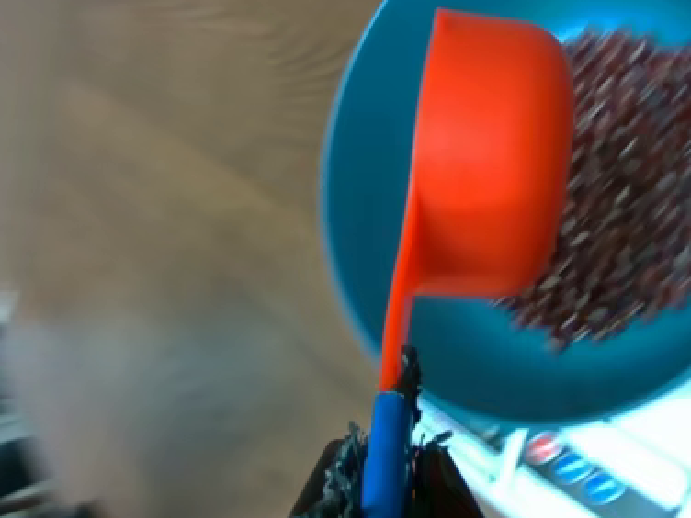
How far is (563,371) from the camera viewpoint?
204 millimetres

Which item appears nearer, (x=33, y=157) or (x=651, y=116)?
(x=651, y=116)

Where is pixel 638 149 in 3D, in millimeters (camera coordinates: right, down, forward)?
(101, -38, 195)

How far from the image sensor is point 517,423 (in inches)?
6.33

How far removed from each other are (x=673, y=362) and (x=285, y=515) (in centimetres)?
29.8

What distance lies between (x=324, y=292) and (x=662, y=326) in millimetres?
233

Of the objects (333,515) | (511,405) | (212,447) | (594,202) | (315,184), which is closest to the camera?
(333,515)

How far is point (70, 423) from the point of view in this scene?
2.212 feet

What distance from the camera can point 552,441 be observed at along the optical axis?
24.1 cm

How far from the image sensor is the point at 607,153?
20.3 cm

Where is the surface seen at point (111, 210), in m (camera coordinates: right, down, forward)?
(-0.243, -0.051, 0.651)

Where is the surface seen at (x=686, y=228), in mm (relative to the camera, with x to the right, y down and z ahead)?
(110, -10, 181)

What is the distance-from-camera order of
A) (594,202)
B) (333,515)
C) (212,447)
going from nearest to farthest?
1. (333,515)
2. (594,202)
3. (212,447)

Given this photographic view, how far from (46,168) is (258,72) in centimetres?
47.4

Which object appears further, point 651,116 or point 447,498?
point 651,116

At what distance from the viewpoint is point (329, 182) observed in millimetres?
237

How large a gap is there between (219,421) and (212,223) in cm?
15.7

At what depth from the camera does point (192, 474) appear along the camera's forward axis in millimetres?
482

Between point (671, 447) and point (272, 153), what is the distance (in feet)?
1.08

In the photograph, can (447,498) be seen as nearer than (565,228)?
Yes

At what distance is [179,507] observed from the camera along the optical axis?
493 mm

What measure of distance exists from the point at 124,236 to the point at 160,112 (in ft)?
0.42

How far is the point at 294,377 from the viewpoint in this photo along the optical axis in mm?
402
